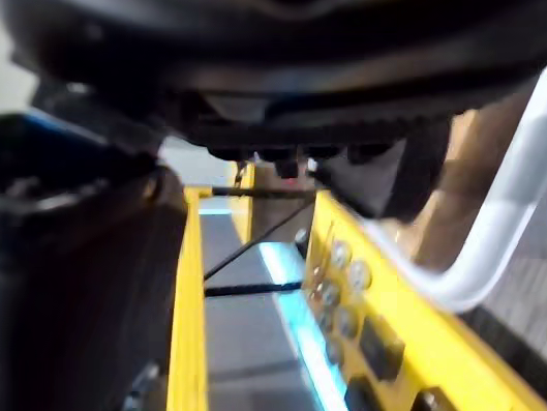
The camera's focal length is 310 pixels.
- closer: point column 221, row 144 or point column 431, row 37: point column 431, row 37
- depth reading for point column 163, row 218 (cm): 6.2
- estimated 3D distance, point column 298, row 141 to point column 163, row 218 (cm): 3.4
